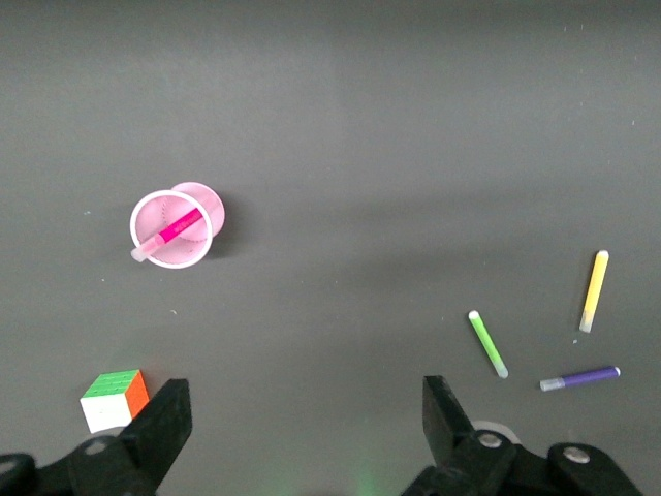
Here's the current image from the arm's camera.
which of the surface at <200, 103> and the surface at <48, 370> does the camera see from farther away the surface at <48, 370>
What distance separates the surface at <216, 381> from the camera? 625 mm
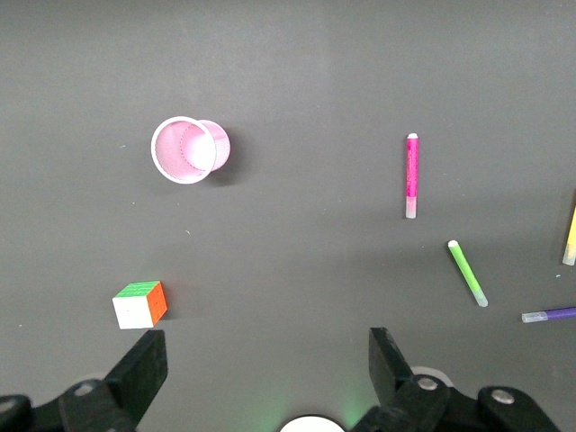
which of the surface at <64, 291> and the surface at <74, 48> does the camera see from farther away the surface at <64, 291>
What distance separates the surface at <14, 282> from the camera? 666 mm
